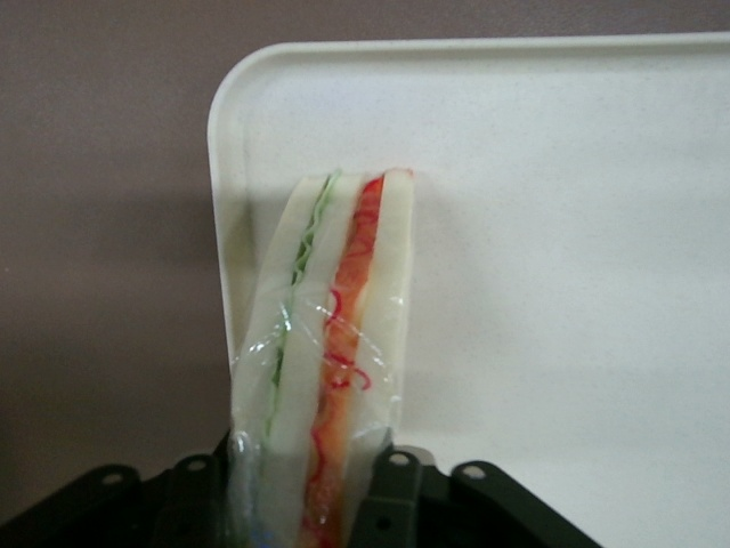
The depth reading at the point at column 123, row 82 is eighteen centimetres.
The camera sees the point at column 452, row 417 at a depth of twenty centimetres.
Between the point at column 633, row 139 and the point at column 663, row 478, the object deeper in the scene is the point at column 663, row 478.
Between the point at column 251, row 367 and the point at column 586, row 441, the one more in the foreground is the point at column 251, row 367.
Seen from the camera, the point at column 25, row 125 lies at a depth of nineteen centimetres.
